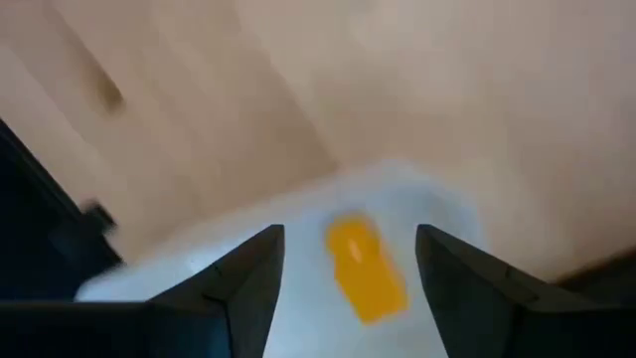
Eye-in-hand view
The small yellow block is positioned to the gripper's right.
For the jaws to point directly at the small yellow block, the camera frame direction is down.
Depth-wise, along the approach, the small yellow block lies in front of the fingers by 7.6 cm.
